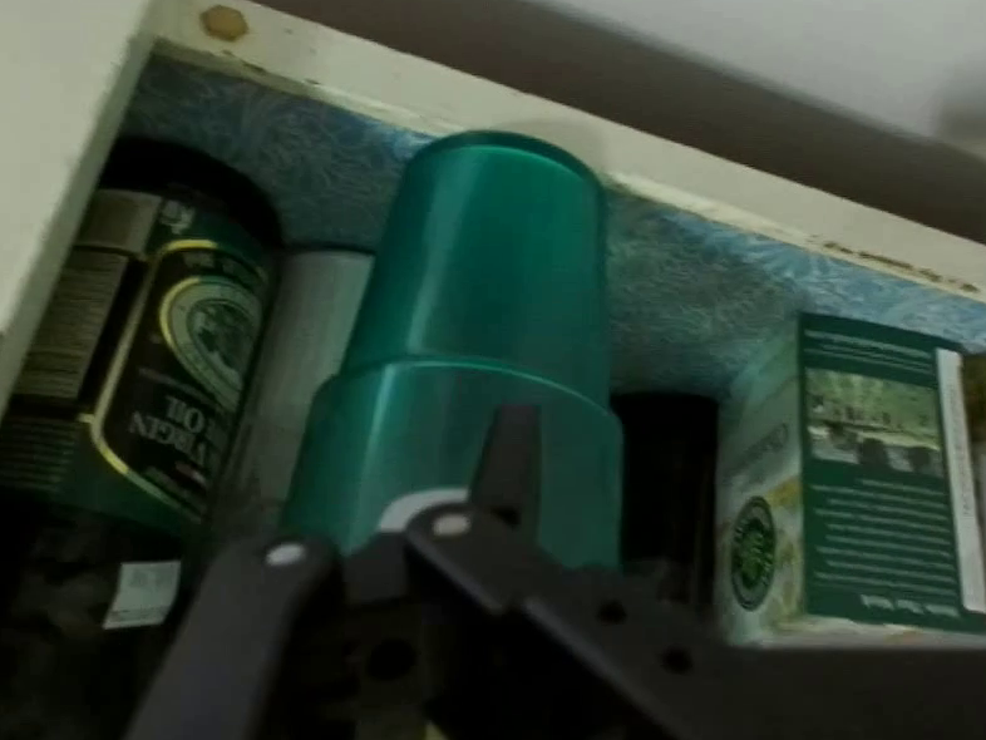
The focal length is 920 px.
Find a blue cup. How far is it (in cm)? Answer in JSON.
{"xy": [502, 271], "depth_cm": 23.6}
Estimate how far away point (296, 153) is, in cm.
27.6
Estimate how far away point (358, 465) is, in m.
0.209
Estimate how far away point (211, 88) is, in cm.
25.2
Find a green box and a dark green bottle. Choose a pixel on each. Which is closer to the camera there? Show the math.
Green box: at (891, 497), depth ≈ 31.5 cm
Dark green bottle: at (203, 348), depth ≈ 25.8 cm
Compare the depths: 25.8 < 31.5
Closer: dark green bottle
